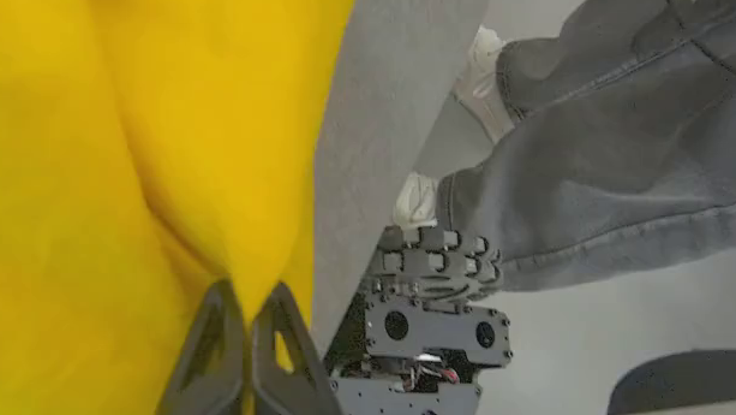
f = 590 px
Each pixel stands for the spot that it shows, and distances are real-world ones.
| est. distance point 628,255 to point 627,39 | 25.6 centimetres |
| point 592,39 z-depth | 78.5 centimetres |
| point 628,255 compared to point 223,12, nearer | point 223,12 |
| point 676,235 depth value | 67.0 centimetres |
| nearer to lens (point 662,21 / point 240,22) | point 240,22 |
